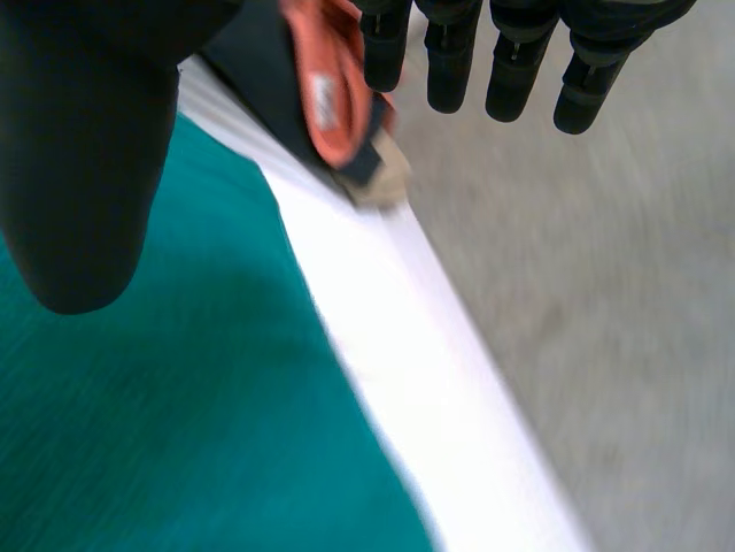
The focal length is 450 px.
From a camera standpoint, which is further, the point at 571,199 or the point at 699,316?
the point at 571,199

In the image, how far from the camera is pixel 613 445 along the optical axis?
0.552 m

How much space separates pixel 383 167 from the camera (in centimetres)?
51.5

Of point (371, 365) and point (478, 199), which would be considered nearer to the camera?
point (371, 365)

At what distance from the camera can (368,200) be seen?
0.522 m

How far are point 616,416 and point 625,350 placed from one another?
83 millimetres

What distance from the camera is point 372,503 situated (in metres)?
0.260

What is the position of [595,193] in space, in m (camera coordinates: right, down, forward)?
(0.322, -0.109, 0.625)

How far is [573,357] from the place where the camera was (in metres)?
0.598

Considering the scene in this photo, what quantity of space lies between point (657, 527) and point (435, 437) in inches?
13.69

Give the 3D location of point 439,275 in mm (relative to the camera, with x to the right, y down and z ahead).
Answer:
(114, 5, 684)

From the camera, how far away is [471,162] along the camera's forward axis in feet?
2.438

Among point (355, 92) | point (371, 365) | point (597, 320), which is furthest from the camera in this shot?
point (597, 320)

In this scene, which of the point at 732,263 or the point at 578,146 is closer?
the point at 732,263

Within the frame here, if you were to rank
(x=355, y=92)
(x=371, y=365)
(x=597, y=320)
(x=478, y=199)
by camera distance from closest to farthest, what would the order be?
(x=371, y=365) < (x=355, y=92) < (x=597, y=320) < (x=478, y=199)

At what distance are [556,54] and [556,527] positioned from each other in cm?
65.7

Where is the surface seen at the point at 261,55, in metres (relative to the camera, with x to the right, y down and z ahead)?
(-0.095, -0.202, 0.420)

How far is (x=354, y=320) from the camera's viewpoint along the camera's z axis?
37.3 centimetres

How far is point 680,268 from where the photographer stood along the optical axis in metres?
0.552

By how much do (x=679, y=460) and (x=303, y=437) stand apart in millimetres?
494

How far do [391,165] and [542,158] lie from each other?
26.0 centimetres

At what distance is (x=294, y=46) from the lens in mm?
448

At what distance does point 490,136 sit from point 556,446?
1.554ft
